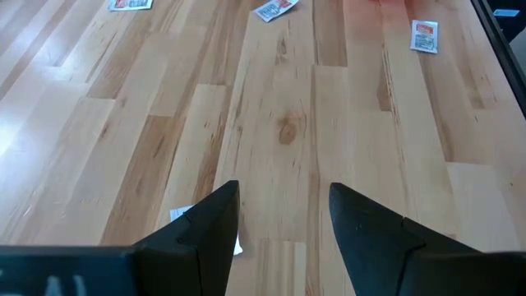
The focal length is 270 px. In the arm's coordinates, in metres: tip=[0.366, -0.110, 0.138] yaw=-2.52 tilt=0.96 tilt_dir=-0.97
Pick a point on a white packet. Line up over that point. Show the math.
White packet: at (424, 36)
Spot straight below the gripper: (275, 264)
Error right in the picture ≈ 0.203 m
Error up in the picture ≈ 0.273 m
Picture right, in the arm's axes = (cos(yaw), sin(yaw)) = (cos(-2.52), sin(-2.52)) = (-0.813, -0.582)
Picture up, in the arm's axes = (-sin(yaw), cos(yaw)) = (0.582, -0.813)
Move = error right × picture right + error up × picture up = 0.203 × (-0.813, -0.582) + 0.273 × (0.582, -0.813) = (-0.006, -0.340) m
Target = tip + move = (0.366, -0.110) + (-0.006, -0.340) = (0.360, -0.450) m
Distance to move = √((-0.006)² + (-0.340)²) = 0.340 m
Lined up before the move (within 0.02 m)? 0.340 ≥ 0.02, so no
